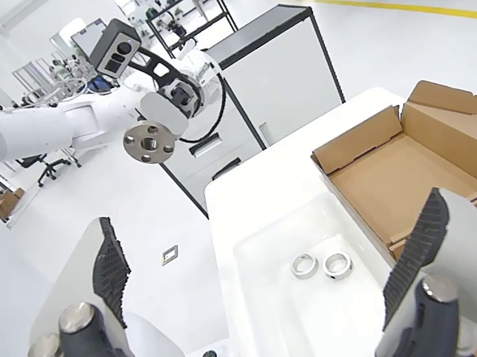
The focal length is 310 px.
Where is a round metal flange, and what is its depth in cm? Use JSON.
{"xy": [150, 144], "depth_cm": 36.9}
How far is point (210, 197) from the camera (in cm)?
86.9
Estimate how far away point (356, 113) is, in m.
0.840
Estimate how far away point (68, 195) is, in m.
3.563
